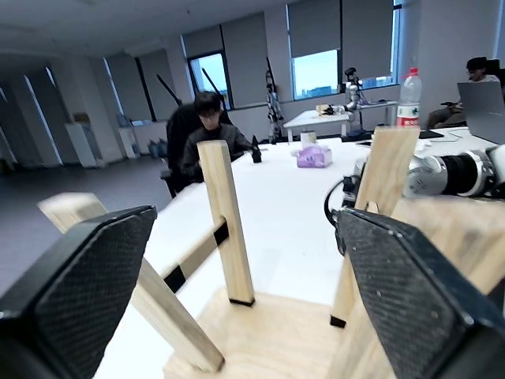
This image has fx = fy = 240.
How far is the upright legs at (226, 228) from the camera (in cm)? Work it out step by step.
Physical span: about 21.7 cm
Opposite edges: (211, 141), (240, 303)
Apparent span = sqrt((240 - 211)^2 + (303 - 141)^2) = 165 px
Depth = focal length * physical span / apparent span = 240 * 21.7 / 165 = 31.6 cm
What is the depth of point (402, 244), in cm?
6.2
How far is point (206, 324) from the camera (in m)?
0.309
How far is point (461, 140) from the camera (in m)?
1.037
